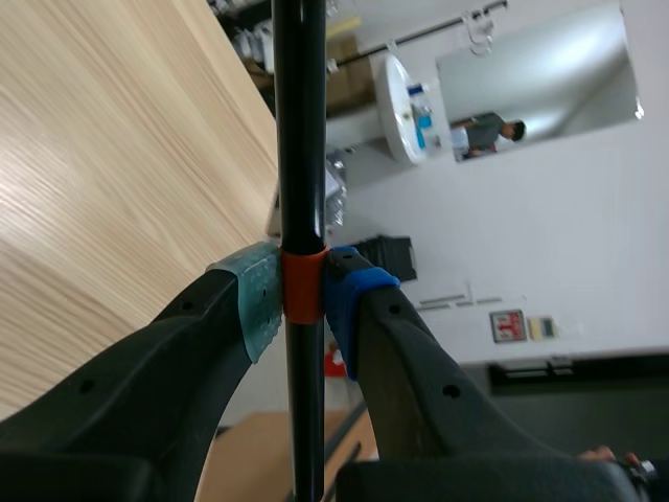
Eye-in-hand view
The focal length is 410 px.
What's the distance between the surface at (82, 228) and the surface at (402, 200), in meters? Somewhere around 2.22m.
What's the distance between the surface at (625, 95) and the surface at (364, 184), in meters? Somewhere around 1.43m.
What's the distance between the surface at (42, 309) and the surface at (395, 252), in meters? Somewhere around 1.95m.
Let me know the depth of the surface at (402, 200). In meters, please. Close to 2.43m.
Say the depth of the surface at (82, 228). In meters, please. It's 0.30m away.
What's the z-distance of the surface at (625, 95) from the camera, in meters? Roughly 2.04m.
